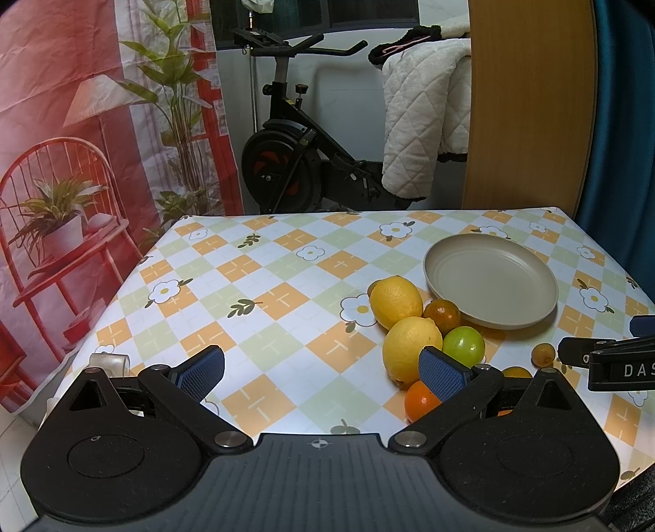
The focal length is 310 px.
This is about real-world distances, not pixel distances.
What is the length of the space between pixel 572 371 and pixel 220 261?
1.724 ft

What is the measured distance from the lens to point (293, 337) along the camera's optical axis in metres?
0.34

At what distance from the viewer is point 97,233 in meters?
0.74

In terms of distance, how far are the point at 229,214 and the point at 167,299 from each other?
854mm

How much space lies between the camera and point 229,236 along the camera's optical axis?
1.794ft

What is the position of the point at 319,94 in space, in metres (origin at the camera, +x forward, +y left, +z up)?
(1.332, 0.005, 0.904)

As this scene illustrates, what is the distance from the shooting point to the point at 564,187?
538 mm

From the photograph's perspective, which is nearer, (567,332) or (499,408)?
(499,408)

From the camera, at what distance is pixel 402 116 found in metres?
0.78

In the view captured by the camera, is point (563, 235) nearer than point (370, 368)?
No

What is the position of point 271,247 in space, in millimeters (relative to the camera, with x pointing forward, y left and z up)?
(502, 81, 47)

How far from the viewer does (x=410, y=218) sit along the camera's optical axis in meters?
0.55

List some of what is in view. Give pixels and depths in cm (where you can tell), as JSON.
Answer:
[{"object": "green apple", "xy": [463, 347], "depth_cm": 26.0}, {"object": "beige plate", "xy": [450, 262], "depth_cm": 41.6}, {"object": "printed red backdrop", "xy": [61, 122]}]

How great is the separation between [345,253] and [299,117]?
0.95 meters

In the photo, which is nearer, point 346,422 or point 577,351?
point 577,351

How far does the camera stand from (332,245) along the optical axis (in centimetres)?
49.1

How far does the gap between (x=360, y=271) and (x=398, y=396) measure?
20.2 cm

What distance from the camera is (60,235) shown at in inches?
24.64
